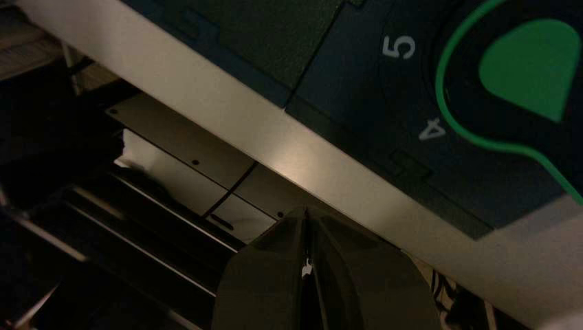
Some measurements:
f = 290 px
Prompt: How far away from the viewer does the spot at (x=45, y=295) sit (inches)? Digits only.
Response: 9.9

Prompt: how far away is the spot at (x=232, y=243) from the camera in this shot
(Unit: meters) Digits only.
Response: 0.327

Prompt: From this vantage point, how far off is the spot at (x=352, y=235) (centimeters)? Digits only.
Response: 9.9

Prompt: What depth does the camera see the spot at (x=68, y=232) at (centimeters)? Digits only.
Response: 27.3

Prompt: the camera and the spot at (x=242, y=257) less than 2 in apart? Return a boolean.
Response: false

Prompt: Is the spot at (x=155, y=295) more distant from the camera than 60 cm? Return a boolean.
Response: false

